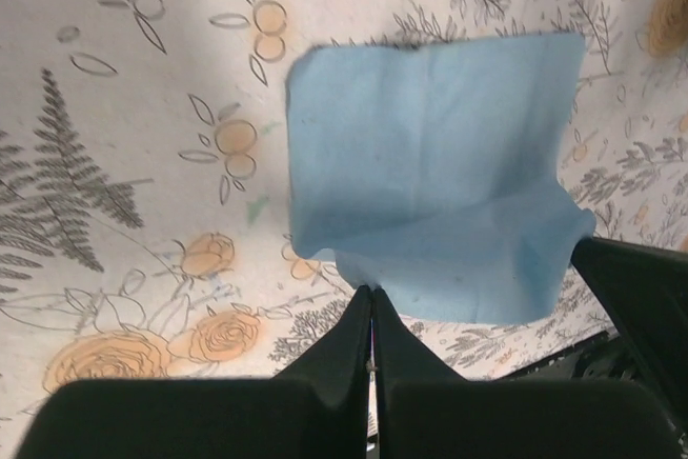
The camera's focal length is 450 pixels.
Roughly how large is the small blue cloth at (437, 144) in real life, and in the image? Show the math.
Actual size ~ 10.3 cm
Opposite edges: (432, 46), (448, 320)
Apparent size = sqrt((448 - 432)**2 + (320 - 46)**2) = 274 px
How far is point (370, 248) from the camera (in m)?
0.175
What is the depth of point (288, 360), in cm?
20.6
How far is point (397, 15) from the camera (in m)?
0.147
